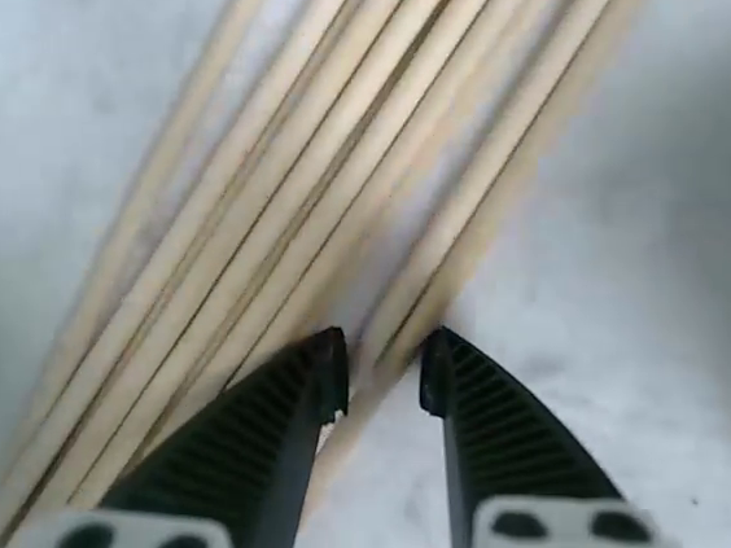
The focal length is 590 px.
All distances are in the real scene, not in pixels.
The distance from point (136, 38) to point (90, 307) is 6.4 centimeters.
The straight-line distance between point (609, 521) and point (323, 307) is 7.9 centimeters.
Measured point to point, point (662, 87) and point (184, 82) are 10.4 centimeters apart.
From the viewpoint of this photo, point (184, 82) is 13.2 centimeters away.
